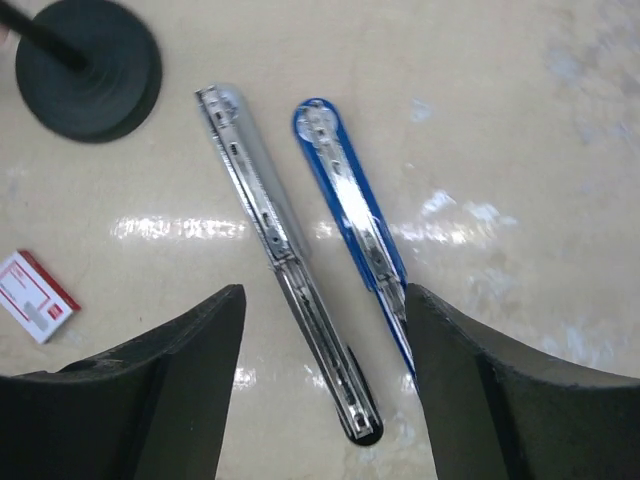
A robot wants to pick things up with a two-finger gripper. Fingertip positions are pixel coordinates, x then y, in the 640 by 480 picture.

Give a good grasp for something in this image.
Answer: [[265, 275], [324, 248]]

